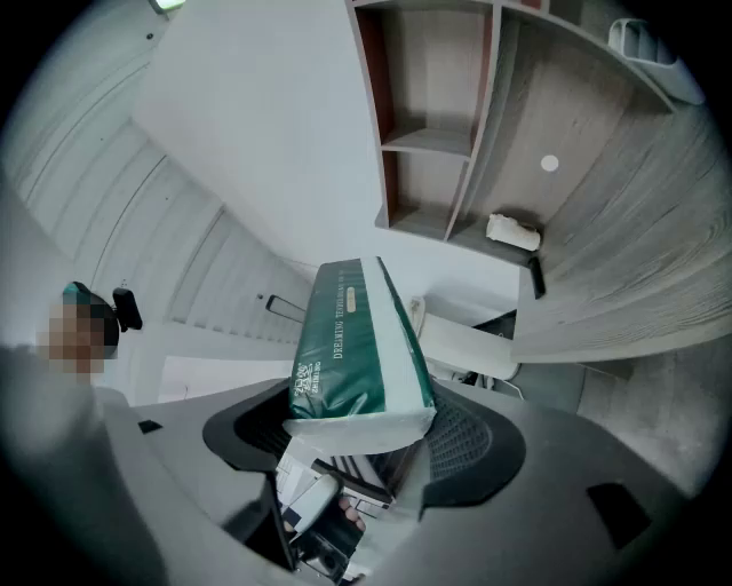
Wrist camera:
**Question:** What distance is the pack at column 355, row 342 from the camera at? Use a full sentence.
**Answer:** The depth of the pack at column 355, row 342 is 10 cm.

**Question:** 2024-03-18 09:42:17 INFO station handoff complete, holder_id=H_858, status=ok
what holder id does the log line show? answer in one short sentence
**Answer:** the holder id is H_858.

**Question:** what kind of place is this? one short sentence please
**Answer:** it's an indoor room with pale walls and wood-look shelving.

**Question:** Tell me if the spot at column 419, row 261 is farther away than the shelf at column 440, row 137. True or false?
**Answer:** true

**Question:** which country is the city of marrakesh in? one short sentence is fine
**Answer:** marrakesh is in morocco.

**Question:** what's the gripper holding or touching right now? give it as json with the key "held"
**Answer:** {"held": "green and white soft pack"}

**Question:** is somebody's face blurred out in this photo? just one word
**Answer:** yes

